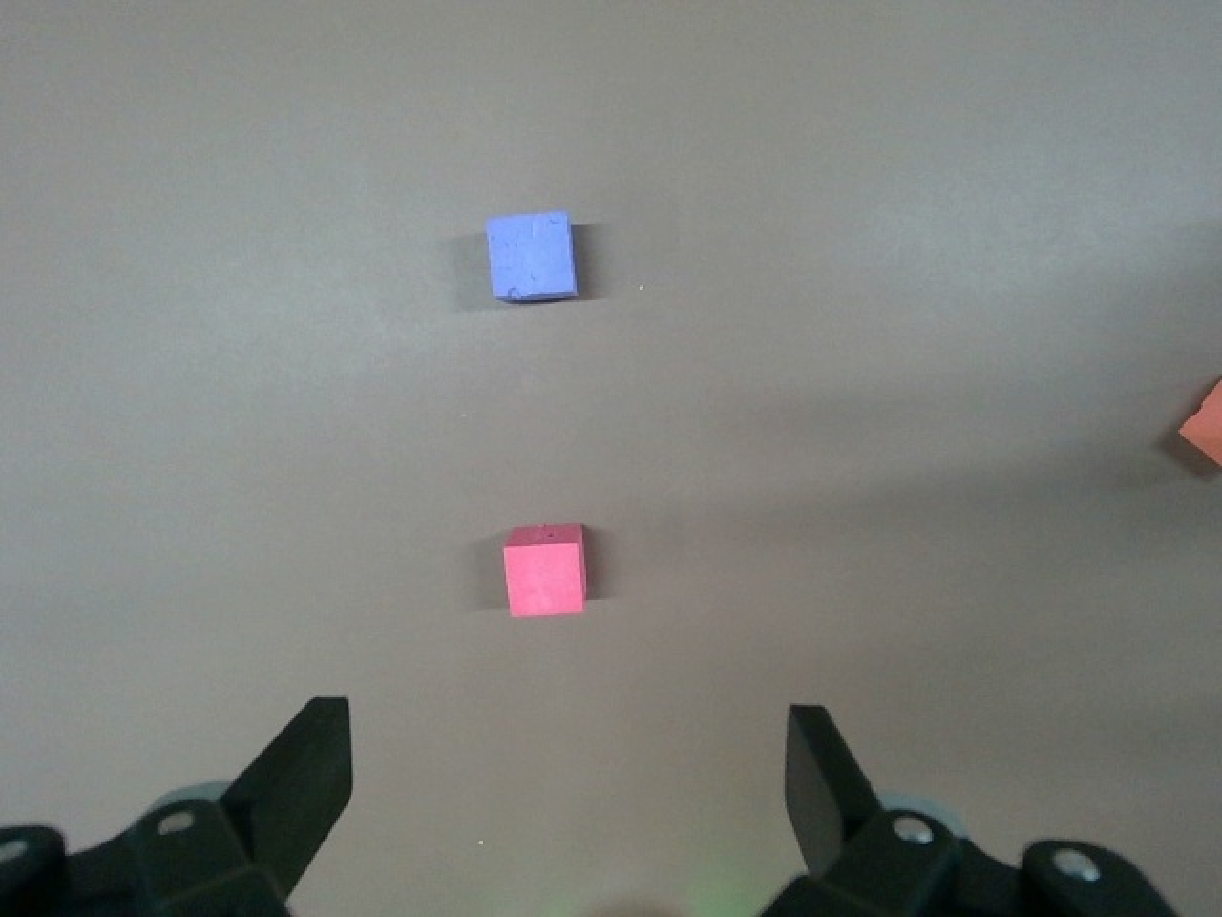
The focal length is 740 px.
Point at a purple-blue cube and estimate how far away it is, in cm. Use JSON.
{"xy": [529, 258], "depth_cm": 55.1}
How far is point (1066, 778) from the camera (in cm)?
68.8
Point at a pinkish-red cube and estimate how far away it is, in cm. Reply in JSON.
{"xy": [545, 574], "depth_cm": 59.2}
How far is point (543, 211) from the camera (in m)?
0.599
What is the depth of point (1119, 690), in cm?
67.3
